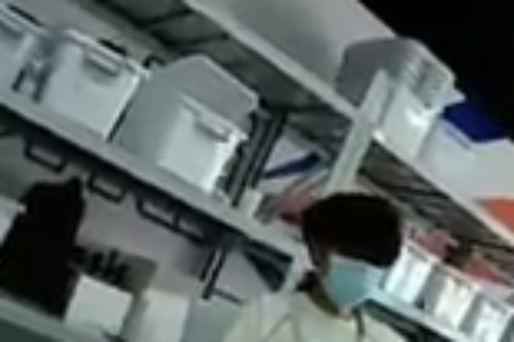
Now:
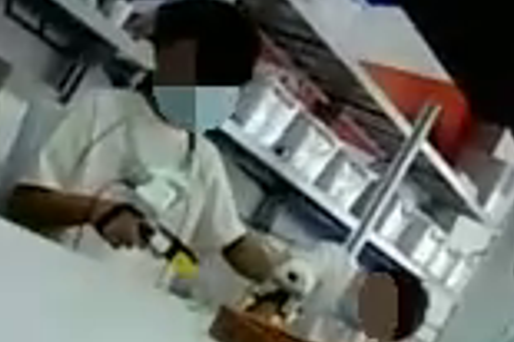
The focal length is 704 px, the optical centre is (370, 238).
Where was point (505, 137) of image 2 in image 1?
out of view
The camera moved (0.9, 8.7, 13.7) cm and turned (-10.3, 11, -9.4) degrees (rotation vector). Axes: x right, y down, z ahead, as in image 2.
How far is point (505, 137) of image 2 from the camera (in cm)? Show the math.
Same point in image 1: out of view, so can't triangulate
Depth ~ 509.7 cm
